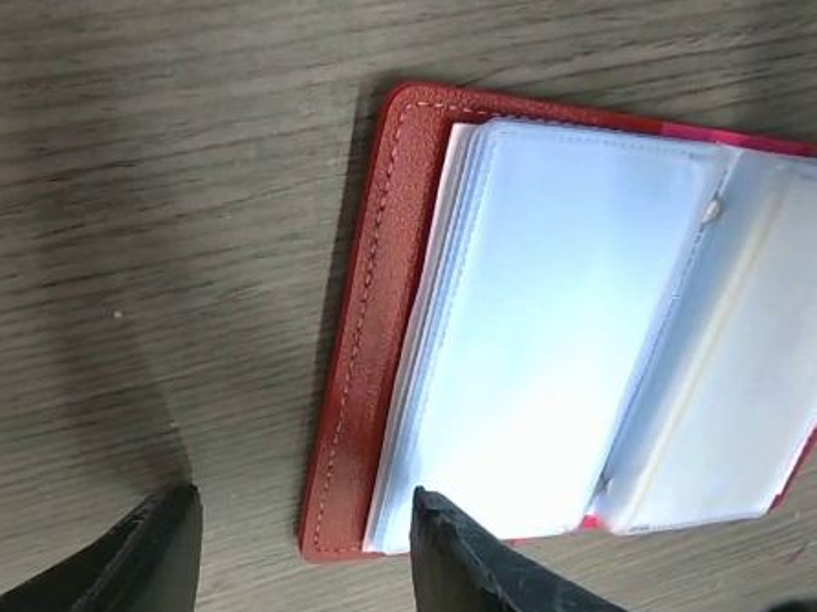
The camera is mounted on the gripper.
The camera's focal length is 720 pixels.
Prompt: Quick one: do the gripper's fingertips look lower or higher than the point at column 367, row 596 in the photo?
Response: higher

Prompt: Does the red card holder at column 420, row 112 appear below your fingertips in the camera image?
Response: no

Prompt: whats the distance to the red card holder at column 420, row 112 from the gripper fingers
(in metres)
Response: 0.077

